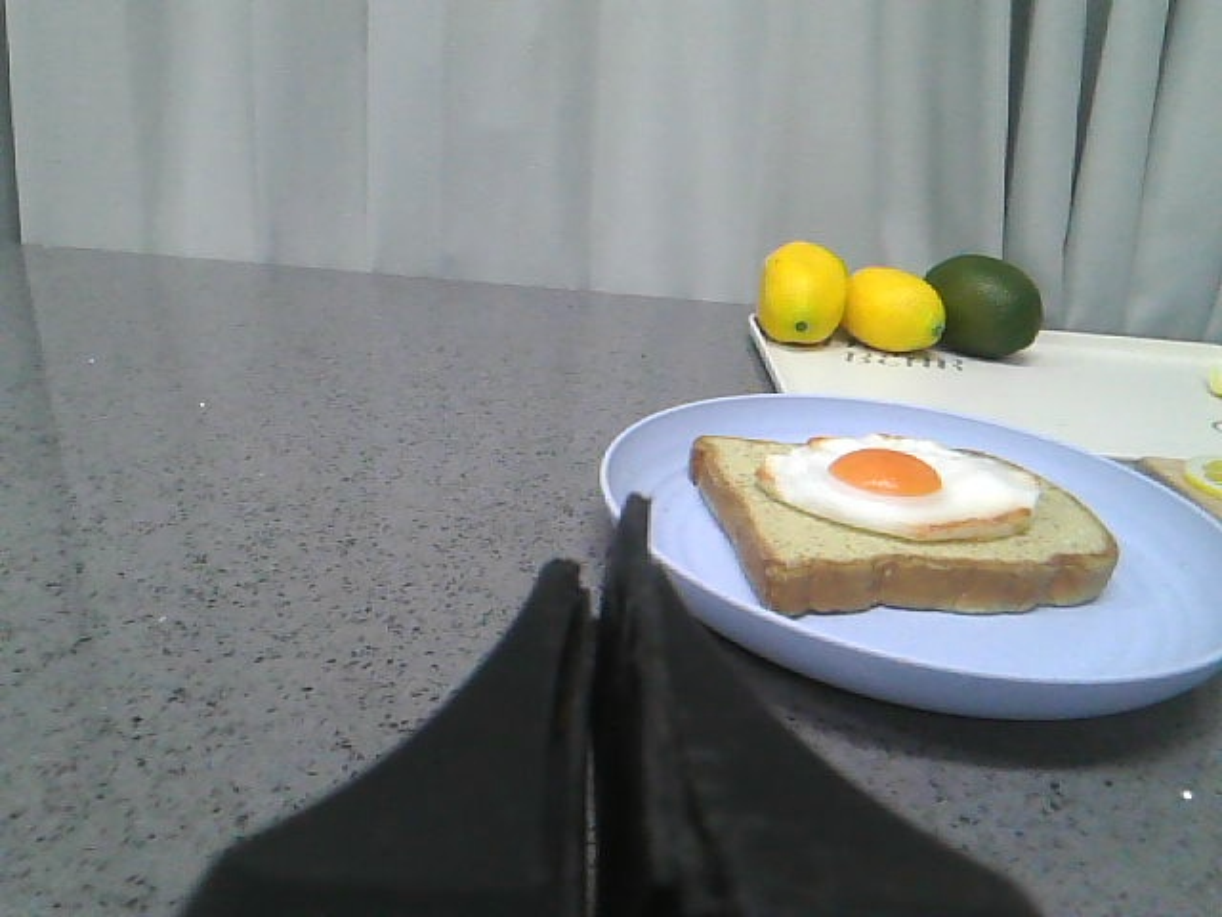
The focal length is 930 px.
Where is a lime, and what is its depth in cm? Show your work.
Location: (995, 306)
Edge pixels: (976, 255), (999, 355)
Span in the image = √((999 - 976)² + (355 - 255)²) = 103 px
Real span ≈ 7.2 cm
Distance from the camera = focal length × real span / span in the image = 930 × 7.2 / 103 = 65.0 cm
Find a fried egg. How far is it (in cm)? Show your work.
Location: (892, 486)
Edge pixels: (769, 457), (1032, 514)
Span in the image = √((1032 - 769)² + (514 - 457)²) = 269 px
Real span ≈ 9.6 cm
Distance from the camera = focal length × real span / span in the image = 930 × 9.6 / 269 = 33.2 cm
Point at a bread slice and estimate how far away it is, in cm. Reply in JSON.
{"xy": [804, 562], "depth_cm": 30.4}
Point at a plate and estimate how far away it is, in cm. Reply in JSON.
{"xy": [1142, 644], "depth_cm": 30.6}
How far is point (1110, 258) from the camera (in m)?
0.772
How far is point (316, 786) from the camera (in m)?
0.228
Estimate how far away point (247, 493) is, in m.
0.378
